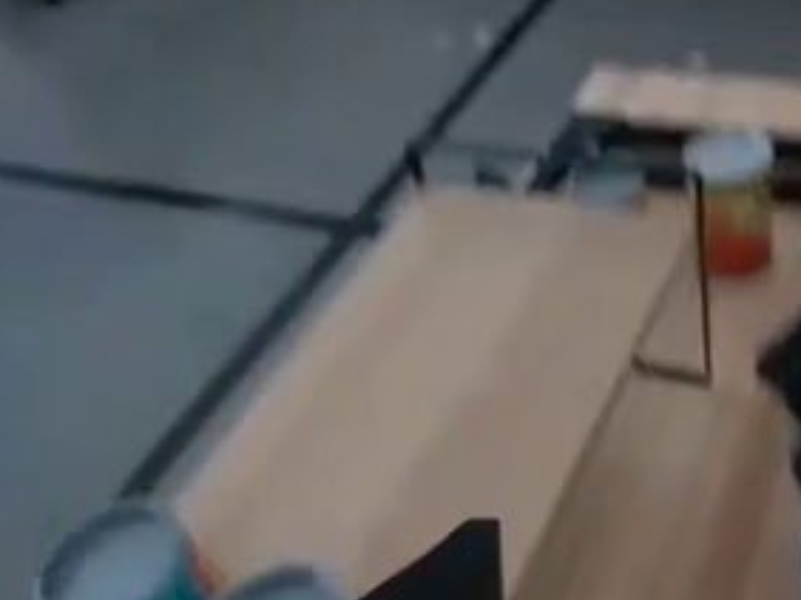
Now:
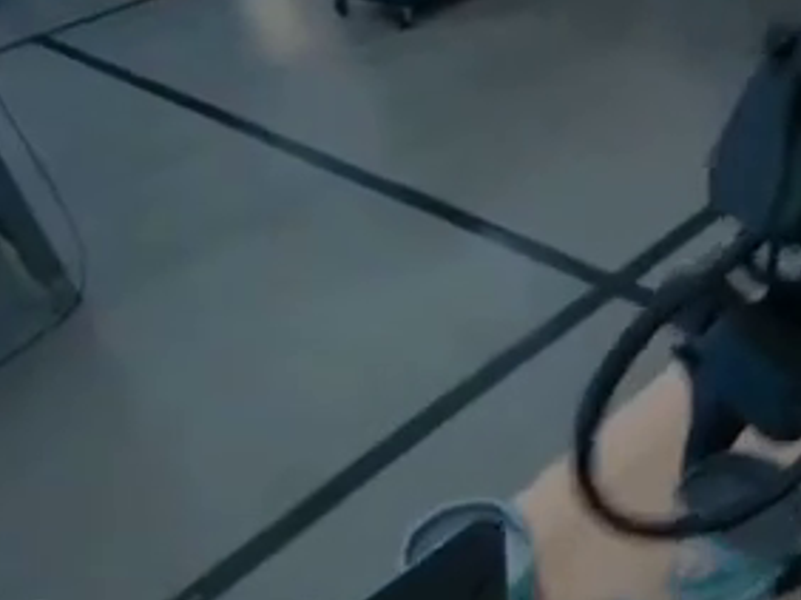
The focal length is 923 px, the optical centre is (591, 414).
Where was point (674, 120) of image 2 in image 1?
[376, 43]
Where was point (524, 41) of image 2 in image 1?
out of view
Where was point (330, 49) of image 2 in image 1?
out of view
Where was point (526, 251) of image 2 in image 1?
[254, 215]
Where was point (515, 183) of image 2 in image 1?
[224, 146]
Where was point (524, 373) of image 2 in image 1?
[283, 342]
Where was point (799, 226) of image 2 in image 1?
moved
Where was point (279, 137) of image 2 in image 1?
out of view
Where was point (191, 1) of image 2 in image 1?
out of view
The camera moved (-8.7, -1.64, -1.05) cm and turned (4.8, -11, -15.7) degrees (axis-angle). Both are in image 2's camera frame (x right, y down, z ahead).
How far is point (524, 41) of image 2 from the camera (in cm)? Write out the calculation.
Same point in image 1: out of view, so can't triangulate
Estimated depth ≈ 381.3 cm
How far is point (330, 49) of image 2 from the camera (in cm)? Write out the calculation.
Same point in image 1: out of view, so can't triangulate
Estimated depth ≈ 388.8 cm
